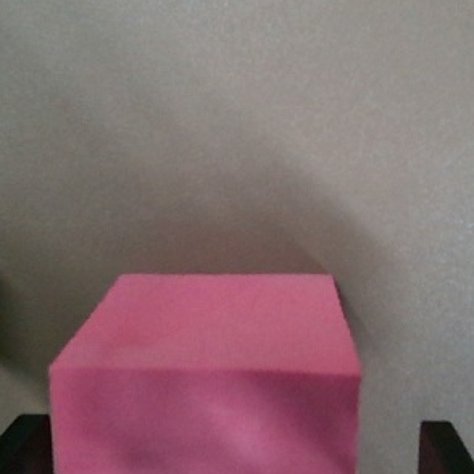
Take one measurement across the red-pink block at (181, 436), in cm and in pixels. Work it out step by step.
True size ≈ 5.8 cm
Edge pixels: (54, 436), (355, 436)
Size in the image = 355 − 54 = 301 px
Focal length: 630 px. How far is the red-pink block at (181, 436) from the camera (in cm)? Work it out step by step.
Distance from the camera = focal length × true size / size in the image = 630 × 5.8 / 301 = 12.1 cm
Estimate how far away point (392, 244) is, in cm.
17.4
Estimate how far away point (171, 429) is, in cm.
11.9
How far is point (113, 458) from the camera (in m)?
0.120
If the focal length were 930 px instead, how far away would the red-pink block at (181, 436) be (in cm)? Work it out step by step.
Distance from the camera = focal length × true size / size in the image = 930 × 5.8 / 301 = 17.9 cm
